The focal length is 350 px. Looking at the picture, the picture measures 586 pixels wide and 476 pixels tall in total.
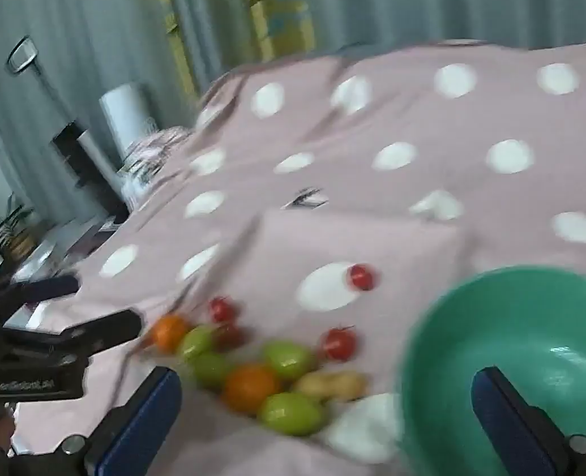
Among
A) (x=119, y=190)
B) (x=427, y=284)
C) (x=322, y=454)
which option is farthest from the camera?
(x=119, y=190)

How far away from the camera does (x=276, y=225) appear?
475mm

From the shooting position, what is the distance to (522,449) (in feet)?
0.201

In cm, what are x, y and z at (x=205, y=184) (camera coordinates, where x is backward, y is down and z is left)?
(-69.4, -11.2, 18.0)

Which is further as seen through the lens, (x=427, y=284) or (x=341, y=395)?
(x=427, y=284)

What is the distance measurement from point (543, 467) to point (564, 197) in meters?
0.486

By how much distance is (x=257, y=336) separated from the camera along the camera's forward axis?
34.6 centimetres

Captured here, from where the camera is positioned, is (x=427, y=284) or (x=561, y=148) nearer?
(x=427, y=284)

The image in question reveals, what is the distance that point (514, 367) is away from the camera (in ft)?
0.740

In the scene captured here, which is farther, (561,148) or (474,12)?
(474,12)

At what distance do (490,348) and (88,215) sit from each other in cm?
227.5

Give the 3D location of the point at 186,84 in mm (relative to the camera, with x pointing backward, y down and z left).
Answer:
(-1236, -609, 430)

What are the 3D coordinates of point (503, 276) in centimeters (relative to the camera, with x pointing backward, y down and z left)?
(-22.7, 2.7, -15.8)

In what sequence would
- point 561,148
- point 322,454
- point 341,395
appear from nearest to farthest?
point 322,454 < point 341,395 < point 561,148

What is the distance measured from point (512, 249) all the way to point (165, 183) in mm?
689

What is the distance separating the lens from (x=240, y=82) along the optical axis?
745 millimetres

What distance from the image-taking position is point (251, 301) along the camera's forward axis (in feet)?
1.283

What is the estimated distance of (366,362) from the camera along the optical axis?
279mm

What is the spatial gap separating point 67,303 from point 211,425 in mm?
389

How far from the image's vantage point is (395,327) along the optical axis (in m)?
0.290

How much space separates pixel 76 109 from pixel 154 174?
3.474ft

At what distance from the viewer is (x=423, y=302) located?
11.43 inches

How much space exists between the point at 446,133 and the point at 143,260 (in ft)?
1.815
